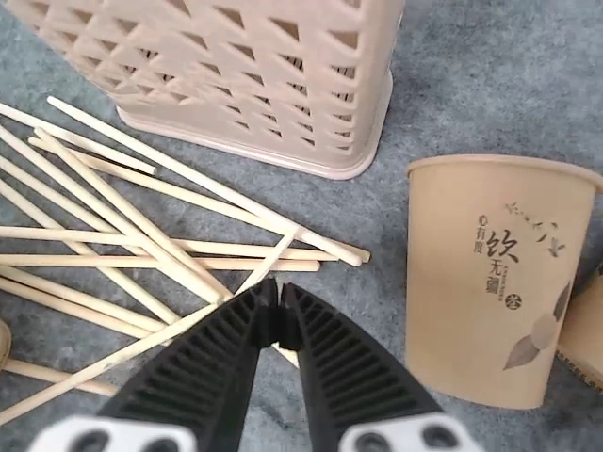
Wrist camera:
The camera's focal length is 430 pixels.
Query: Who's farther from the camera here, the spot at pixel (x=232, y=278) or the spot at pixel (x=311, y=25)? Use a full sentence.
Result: Of the spot at pixel (x=232, y=278) and the spot at pixel (x=311, y=25), the one with the larger depth is the spot at pixel (x=232, y=278).
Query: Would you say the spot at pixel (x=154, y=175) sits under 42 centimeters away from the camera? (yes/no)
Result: Yes
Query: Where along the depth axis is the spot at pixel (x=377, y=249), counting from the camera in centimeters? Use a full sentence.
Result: Along the camera's viewing axis, the spot at pixel (x=377, y=249) is 21.1 centimeters out.
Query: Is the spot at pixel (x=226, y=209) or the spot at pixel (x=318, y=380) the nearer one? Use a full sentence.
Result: The spot at pixel (x=226, y=209) and the spot at pixel (x=318, y=380) differ in depth, and the closer of them is the spot at pixel (x=318, y=380).
